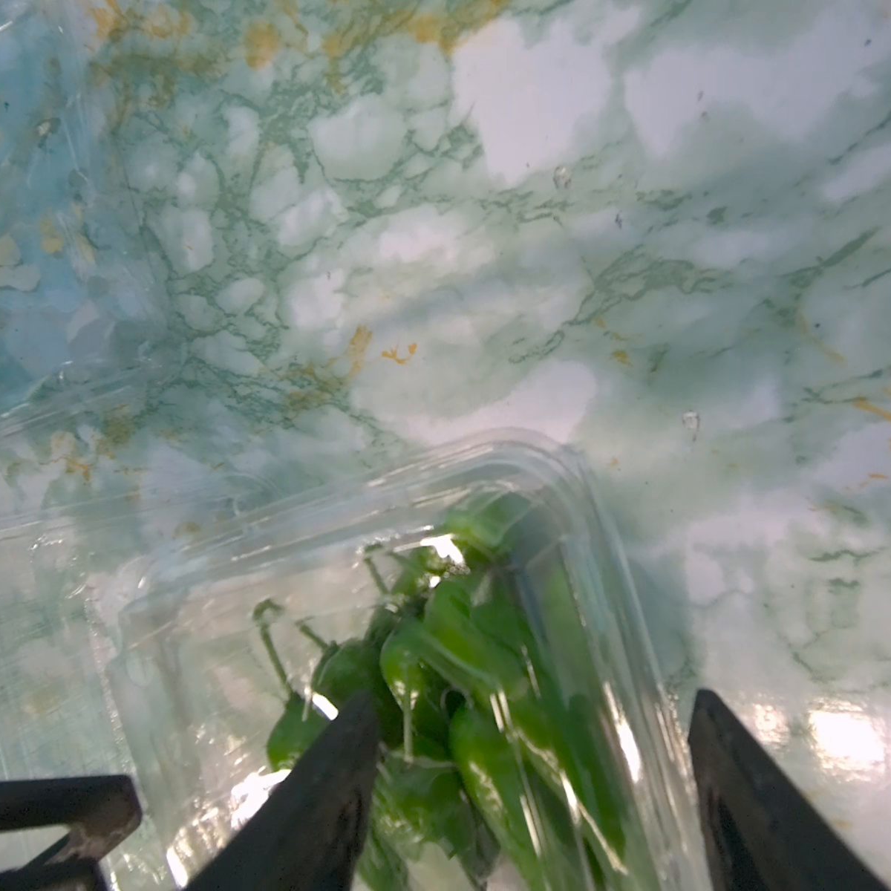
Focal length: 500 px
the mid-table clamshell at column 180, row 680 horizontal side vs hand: left
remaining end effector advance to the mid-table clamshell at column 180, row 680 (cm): 8.4
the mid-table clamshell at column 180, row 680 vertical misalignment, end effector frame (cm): down by 9.5
